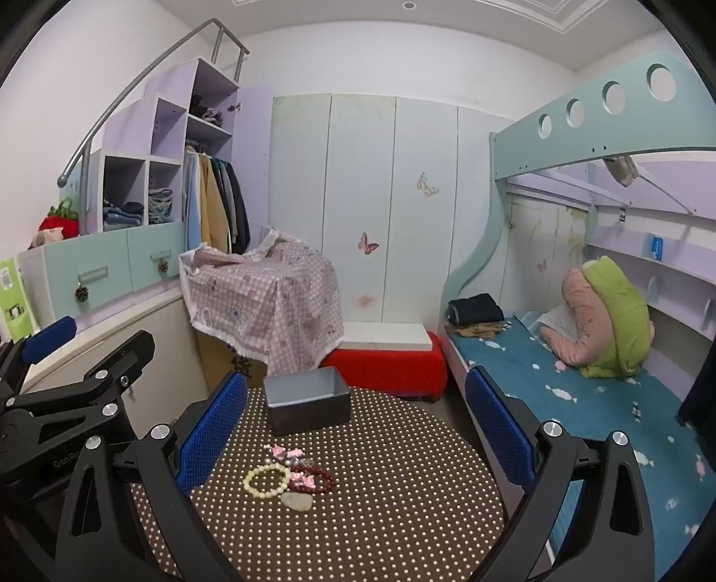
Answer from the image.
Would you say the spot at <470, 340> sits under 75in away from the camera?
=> Yes
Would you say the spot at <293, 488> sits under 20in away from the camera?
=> Yes
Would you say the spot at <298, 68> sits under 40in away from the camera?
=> No
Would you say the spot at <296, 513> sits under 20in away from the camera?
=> Yes
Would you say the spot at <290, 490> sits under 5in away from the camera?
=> No
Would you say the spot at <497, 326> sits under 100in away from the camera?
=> Yes
